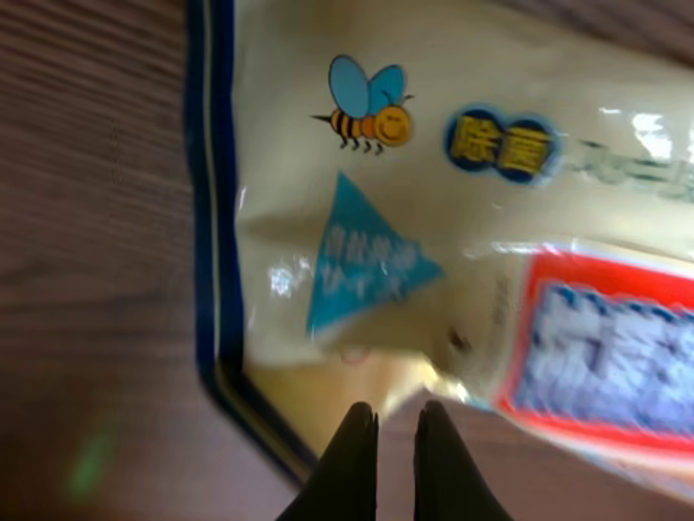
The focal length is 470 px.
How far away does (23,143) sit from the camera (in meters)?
0.123

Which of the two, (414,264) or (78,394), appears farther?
(78,394)

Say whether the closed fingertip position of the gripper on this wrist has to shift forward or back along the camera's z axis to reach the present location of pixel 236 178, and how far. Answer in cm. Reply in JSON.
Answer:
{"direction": "forward", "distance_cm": 2.6}

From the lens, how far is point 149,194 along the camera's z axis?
13.0 centimetres

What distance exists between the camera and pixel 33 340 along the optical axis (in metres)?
0.171

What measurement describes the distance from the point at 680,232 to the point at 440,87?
0.227 ft

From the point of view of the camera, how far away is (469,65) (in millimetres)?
97

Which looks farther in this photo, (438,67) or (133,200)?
(133,200)

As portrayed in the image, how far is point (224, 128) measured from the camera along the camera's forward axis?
0.114 meters

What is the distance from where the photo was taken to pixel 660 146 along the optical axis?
9.9 cm

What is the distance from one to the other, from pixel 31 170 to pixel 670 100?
15.5cm

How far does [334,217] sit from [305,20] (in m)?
0.045

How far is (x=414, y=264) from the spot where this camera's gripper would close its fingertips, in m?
0.044

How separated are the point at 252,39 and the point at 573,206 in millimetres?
81

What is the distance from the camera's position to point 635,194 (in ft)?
0.343

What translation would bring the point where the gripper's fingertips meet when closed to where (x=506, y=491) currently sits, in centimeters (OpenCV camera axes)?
(6.8, 7.5, 11.9)

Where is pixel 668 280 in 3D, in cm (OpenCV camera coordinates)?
(8.2, 0.5, 11.2)

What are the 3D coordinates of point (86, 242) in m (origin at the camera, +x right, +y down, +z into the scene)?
(-0.075, -0.005, 0.142)

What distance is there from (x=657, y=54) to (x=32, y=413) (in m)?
0.244

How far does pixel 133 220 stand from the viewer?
136 millimetres

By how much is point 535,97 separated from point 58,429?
220 mm

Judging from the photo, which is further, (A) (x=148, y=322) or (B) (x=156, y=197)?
(A) (x=148, y=322)

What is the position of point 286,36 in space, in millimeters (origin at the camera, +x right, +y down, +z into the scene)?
(-12, -46, 99)

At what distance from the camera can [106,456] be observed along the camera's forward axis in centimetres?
21.9

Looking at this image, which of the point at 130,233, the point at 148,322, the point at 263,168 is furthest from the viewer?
the point at 148,322

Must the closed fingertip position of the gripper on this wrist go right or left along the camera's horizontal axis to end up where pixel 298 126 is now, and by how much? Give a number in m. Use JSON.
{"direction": "left", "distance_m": 0.019}

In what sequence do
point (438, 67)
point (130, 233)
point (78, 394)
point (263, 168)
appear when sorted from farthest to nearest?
point (78, 394)
point (130, 233)
point (263, 168)
point (438, 67)
